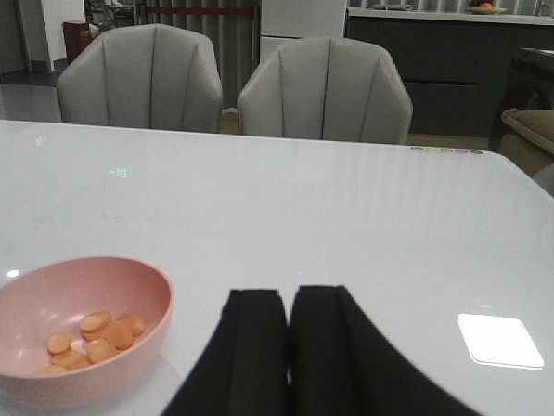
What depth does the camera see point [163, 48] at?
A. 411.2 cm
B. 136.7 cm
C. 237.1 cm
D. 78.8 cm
B
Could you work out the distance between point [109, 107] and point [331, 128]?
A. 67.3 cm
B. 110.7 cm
A
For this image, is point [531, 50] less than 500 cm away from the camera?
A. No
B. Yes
B
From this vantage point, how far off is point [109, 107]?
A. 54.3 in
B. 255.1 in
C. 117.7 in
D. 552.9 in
A
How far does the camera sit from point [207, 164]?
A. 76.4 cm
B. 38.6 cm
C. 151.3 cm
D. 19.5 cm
A
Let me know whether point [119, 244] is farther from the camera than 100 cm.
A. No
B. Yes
A
